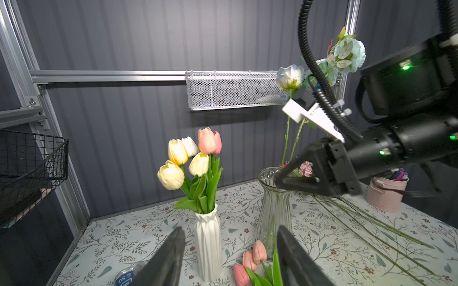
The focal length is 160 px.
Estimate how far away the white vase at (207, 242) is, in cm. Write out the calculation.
Actual size: about 5.3 cm
Edges: (197, 243), (221, 242)
Size in pixels = sqrt((221 - 197)^2 + (243 - 242)^2) = 24 px
Depth = focal length * actual size / size in pixels = 160 * 5.3 / 24 = 35.3 cm
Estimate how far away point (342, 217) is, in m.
0.55
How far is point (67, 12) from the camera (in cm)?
43.0
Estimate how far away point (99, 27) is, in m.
0.46
